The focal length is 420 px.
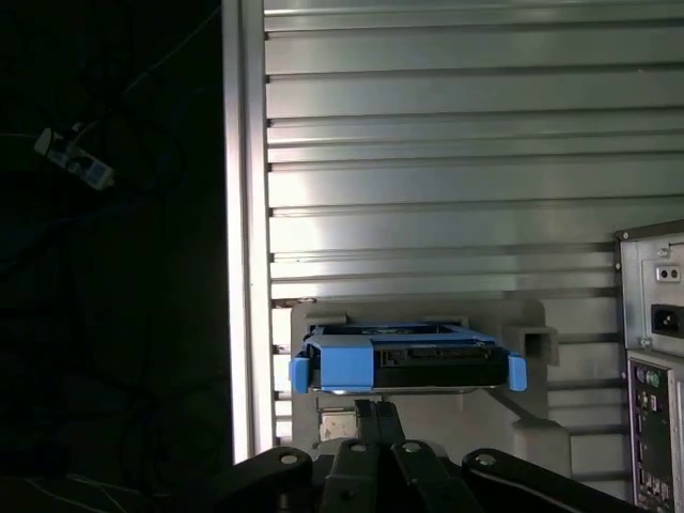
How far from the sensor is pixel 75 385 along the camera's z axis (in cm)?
118.3

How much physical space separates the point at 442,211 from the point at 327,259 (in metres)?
0.110

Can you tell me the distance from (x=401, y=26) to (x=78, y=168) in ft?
3.769

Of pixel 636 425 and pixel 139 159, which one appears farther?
pixel 139 159

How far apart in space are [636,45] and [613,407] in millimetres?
323

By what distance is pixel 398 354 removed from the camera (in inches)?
8.35

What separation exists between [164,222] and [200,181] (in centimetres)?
15.8

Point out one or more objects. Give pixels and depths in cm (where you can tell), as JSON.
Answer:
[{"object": "grey slotted holder", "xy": [529, 322]}, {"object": "disk", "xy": [428, 364], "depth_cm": 21.2}]

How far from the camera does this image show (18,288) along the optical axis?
118.2 centimetres

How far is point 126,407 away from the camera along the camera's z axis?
1.184 meters

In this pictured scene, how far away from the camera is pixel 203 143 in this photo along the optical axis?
1225 mm

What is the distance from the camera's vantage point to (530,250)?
0.370 m

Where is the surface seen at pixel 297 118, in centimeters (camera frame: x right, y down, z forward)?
(-4.0, -12.8, 37.6)

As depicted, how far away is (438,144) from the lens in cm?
37.4

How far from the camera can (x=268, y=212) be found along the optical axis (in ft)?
1.223

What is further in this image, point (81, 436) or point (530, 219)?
point (81, 436)

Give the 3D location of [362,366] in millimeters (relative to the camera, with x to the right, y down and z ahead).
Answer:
(10, 51, 207)
